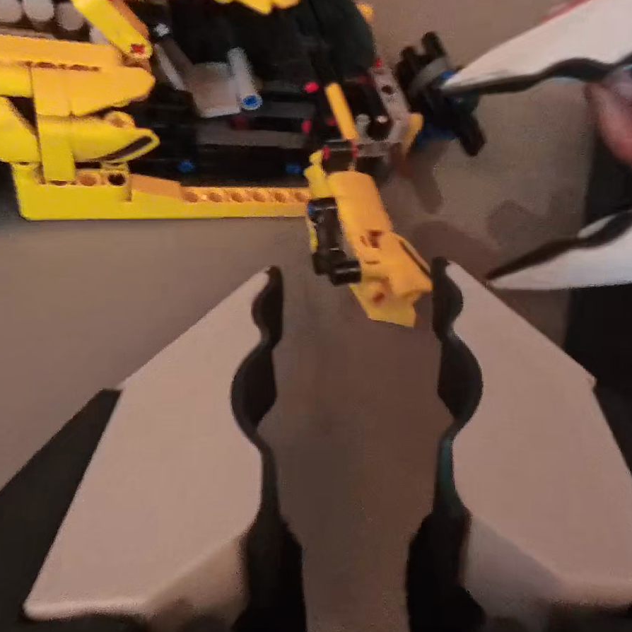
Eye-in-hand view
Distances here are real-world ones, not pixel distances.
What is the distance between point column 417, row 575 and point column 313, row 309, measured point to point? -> 94 mm
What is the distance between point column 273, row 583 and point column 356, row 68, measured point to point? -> 172 mm
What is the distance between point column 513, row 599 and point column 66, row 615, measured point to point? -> 50 mm
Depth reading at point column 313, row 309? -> 204 mm
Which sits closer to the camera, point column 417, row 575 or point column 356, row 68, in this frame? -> Point column 417, row 575
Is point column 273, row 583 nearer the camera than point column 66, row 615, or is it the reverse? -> Point column 66, row 615
